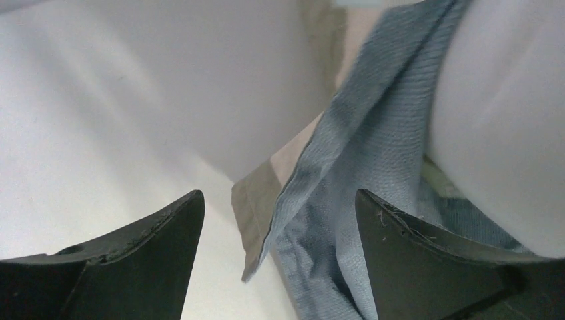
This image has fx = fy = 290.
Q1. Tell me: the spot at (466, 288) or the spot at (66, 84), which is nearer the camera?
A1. The spot at (466, 288) is nearer the lens.

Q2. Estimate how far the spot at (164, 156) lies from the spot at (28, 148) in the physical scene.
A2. I get 14.7 centimeters.

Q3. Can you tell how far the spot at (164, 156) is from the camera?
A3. About 34.8 centimeters from the camera.

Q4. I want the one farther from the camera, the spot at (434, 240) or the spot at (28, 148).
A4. The spot at (28, 148), I'd say.

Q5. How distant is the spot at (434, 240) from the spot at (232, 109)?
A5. roughly 34.5 centimeters

